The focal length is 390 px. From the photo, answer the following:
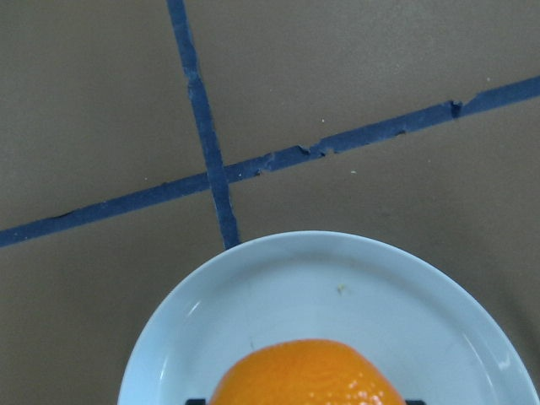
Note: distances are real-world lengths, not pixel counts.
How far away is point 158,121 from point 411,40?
144 mm

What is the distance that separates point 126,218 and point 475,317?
0.596ft

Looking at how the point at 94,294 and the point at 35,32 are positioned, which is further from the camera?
the point at 35,32

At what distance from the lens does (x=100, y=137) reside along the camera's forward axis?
22.9 cm

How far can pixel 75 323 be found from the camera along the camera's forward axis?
217 mm

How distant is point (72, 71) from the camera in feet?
0.781

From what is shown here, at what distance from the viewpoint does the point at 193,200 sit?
21.4 centimetres

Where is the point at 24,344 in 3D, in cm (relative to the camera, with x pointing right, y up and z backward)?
(-14.1, -8.2, -22.1)

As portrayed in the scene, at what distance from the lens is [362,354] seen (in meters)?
0.185

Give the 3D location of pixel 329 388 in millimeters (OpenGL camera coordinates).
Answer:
(19, -62, -129)

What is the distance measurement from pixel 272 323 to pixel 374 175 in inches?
3.56

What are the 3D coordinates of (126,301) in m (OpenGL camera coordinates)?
(-0.079, -0.055, -0.214)

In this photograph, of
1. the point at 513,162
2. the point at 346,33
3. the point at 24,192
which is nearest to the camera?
the point at 513,162

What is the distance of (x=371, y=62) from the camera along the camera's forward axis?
8.09 inches

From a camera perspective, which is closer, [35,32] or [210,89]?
[210,89]

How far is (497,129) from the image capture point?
0.624 ft

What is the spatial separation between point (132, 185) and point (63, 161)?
47mm

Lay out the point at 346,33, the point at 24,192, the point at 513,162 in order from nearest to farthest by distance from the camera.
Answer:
the point at 513,162 → the point at 346,33 → the point at 24,192

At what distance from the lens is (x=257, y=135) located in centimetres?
21.2

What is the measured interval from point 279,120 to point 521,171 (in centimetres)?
12.1

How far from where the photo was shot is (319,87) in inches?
8.22

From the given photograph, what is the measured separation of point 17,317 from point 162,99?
15.1 centimetres

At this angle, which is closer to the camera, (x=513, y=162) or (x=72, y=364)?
(x=513, y=162)
